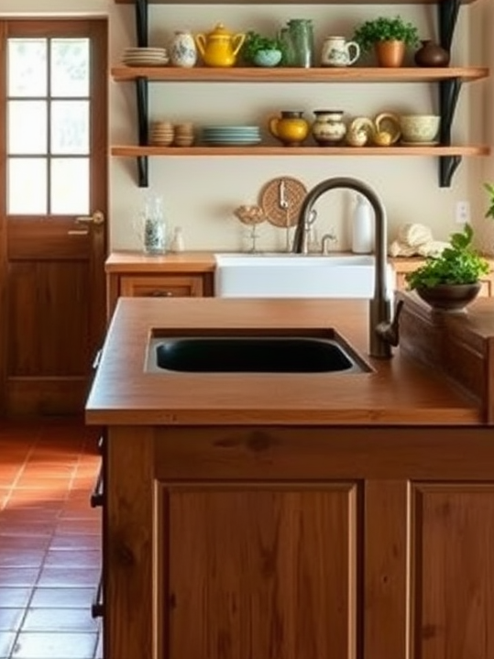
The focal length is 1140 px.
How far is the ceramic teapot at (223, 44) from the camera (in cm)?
525.8
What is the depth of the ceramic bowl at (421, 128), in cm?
533.2
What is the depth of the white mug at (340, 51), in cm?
524.2
